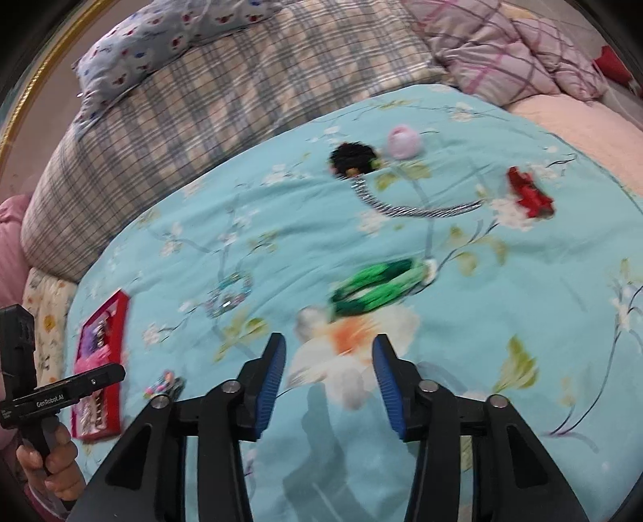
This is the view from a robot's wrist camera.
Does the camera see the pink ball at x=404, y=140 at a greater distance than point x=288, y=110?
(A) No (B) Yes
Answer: A
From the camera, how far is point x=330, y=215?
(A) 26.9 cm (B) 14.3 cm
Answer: A
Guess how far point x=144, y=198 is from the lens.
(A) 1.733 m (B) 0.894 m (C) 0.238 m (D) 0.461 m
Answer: D
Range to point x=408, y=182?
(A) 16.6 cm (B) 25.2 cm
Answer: B
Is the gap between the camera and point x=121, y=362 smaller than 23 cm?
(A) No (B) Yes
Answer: A
